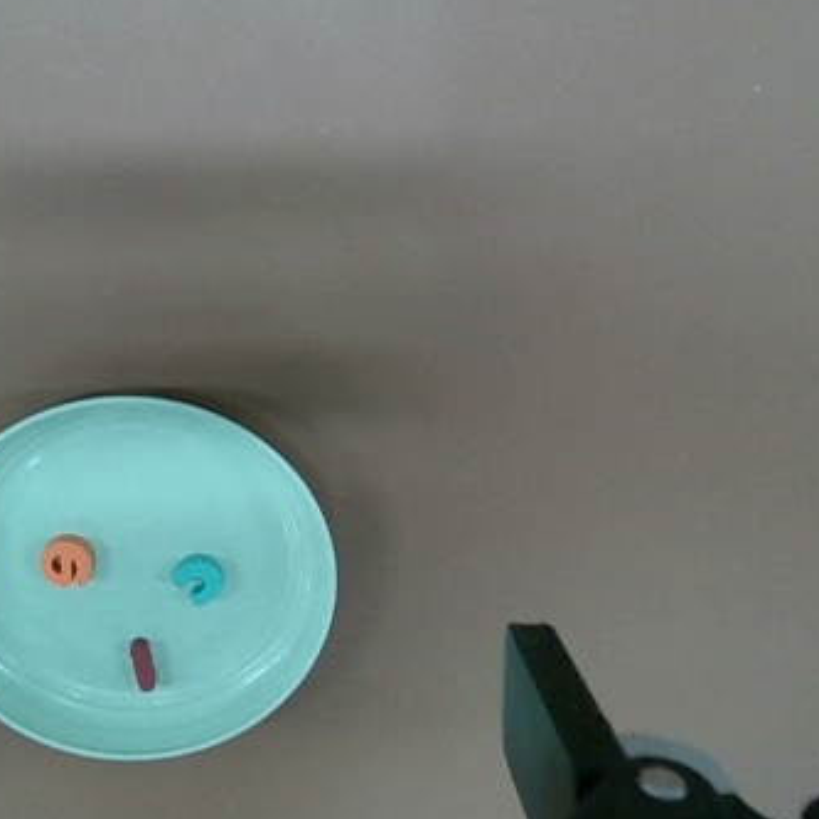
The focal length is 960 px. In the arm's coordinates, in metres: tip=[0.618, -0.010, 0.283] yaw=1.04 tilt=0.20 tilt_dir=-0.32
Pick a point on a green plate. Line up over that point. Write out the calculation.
Green plate: at (229, 473)
Going straight down, the gripper lands at: (238, 244)
Offset right in the image ≈ -0.008 m
Offset up in the image ≈ -0.111 m
Image right, in the arm's axes = (cos(yaw), sin(yaw)) = (cos(1.04), sin(1.04)) = (0.506, 0.862)
Image up, in the arm's axes = (-sin(yaw), cos(yaw)) = (-0.862, 0.506)
Move = offset right × image right + offset up × image up = -0.008 × (0.506, 0.862) + (-0.111) × (-0.862, 0.506) = (0.092, -0.063) m
Goal = tip + move = (0.618, -0.010) + (0.092, -0.063) = (0.710, -0.073) m
Distance to move = √(0.092² + (-0.063)²) = 0.112 m
Lined up already (within 0.02 m)? 0.112 ≥ 0.02, so no
